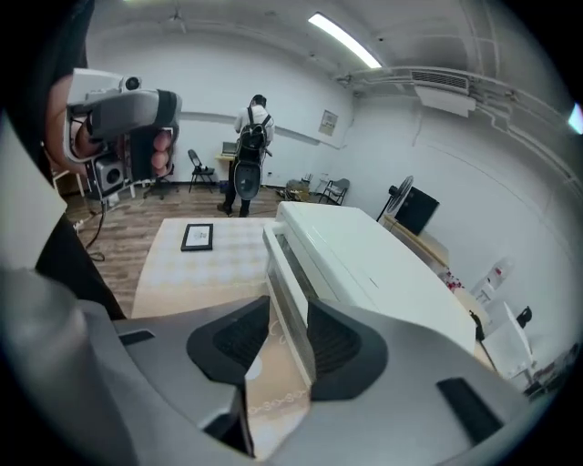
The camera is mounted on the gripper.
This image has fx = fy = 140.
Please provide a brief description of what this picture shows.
A fisheye view from a gripper shows a white box-shaped object with its drawer or flap open on a table, with a hand holding a similar device on the left and a person standing in the background of a white-walled room.

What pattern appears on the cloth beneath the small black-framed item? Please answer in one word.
Checkered

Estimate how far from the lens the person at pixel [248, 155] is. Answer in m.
1.32m.

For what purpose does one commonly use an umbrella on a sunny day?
It is commonly used to provide shade from the sun.

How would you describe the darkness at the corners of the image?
The corners are heavily darkened, as is typical of a wide-angle fisheye lens.

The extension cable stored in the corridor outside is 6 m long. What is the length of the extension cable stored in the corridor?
The extension cable is 6 m long.

